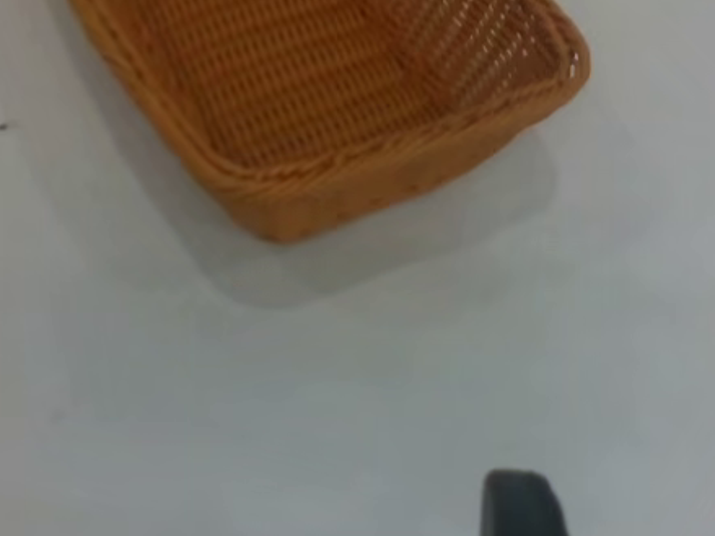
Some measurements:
How far off is the basket near [305, 197] from whoever took this picture? -> 41.1cm
How far off is the point at [186, 440] from whoever took this picture? -> 43.9cm
How far off is the point at [315, 175] from whoever took this picture? -> 40.4cm
How far off is the point at [609, 429] from whoever took this picture? -> 46.2cm
How far off is the point at [665, 235] from whoever took this picture? -> 52.4cm
How far off is the point at [74, 41] from whoever took this picture? -> 55.4cm
What's the 3D distance the basket near [305, 197] to the point at [194, 136]? -> 5.4cm
